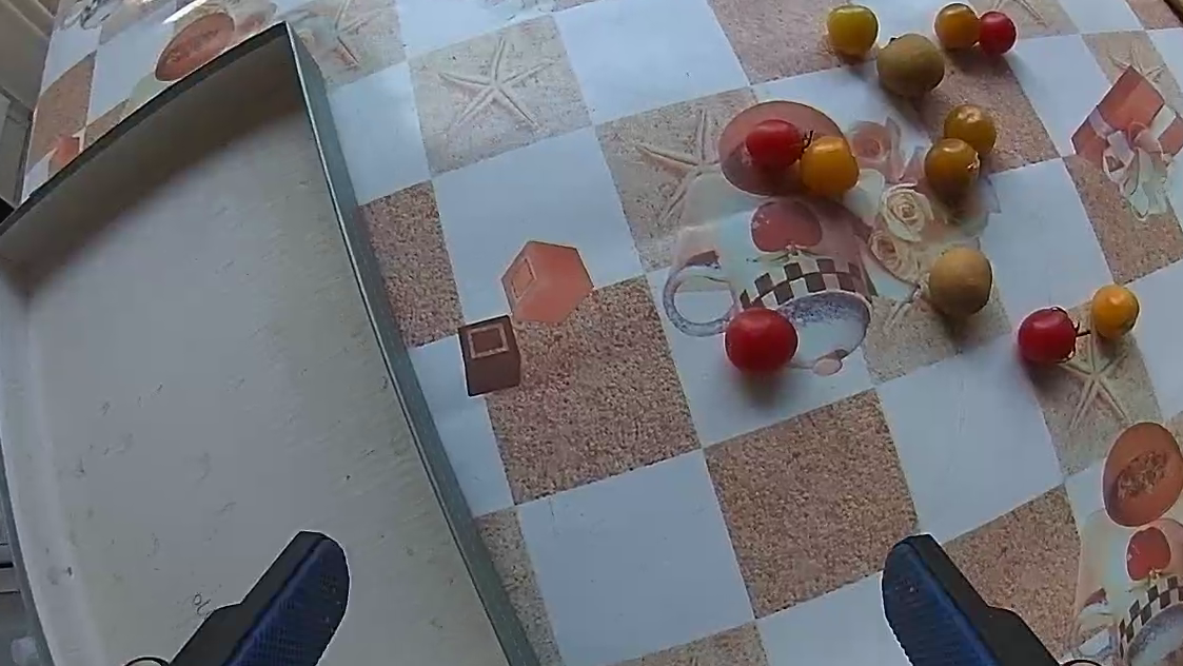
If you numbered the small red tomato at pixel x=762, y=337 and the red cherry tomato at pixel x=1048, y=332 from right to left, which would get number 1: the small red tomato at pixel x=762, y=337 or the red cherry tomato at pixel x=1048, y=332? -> the red cherry tomato
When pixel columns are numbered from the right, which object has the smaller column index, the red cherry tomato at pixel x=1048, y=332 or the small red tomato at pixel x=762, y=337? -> the red cherry tomato
